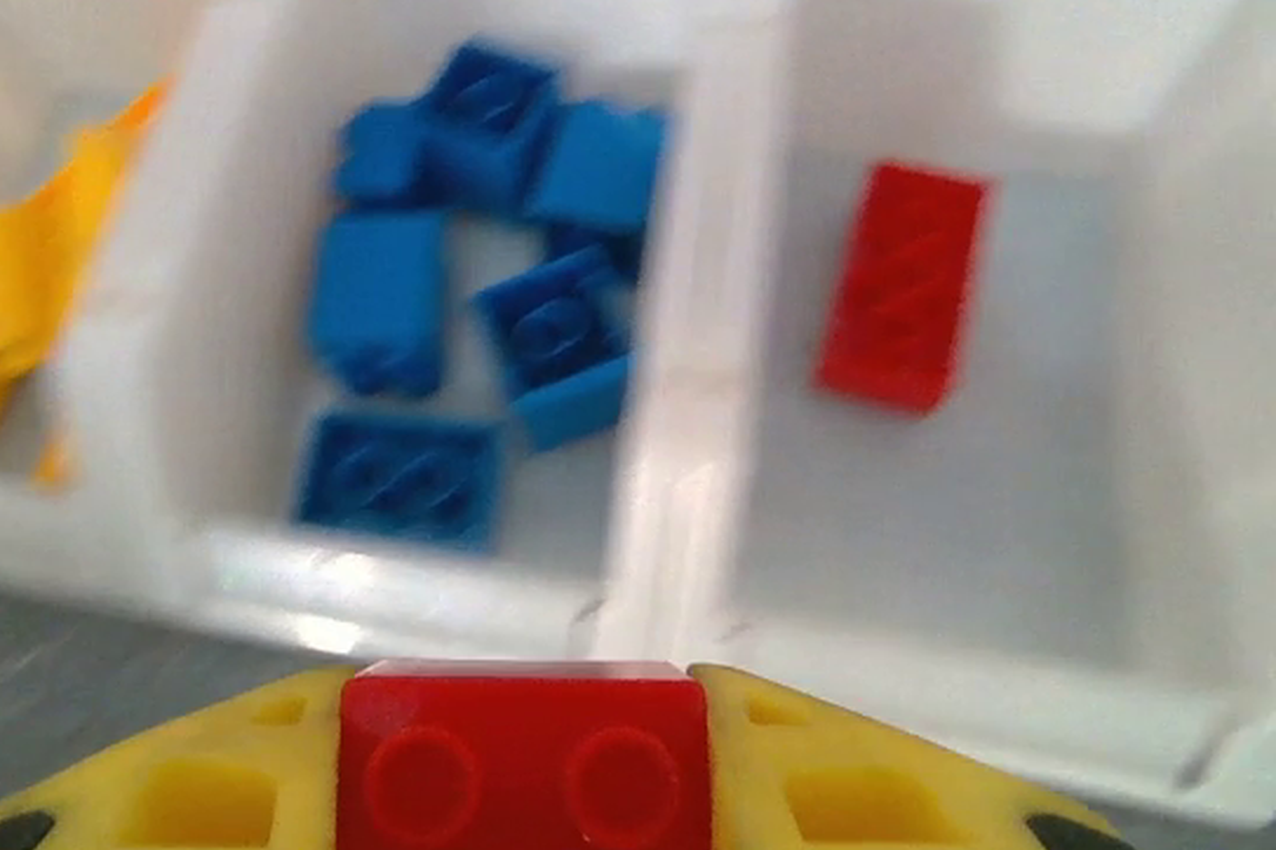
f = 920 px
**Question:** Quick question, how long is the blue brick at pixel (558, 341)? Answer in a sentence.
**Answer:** Lengthwise, the blue brick at pixel (558, 341) comes in at around 44 millimeters.

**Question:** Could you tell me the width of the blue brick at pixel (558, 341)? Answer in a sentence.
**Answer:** The true width of the blue brick at pixel (558, 341) is 29 millimeters.

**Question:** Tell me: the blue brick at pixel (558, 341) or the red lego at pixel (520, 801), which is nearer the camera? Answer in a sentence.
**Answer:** Weighing the blue brick at pixel (558, 341) against the red lego at pixel (520, 801) for camera distance, the nearer is the red lego.

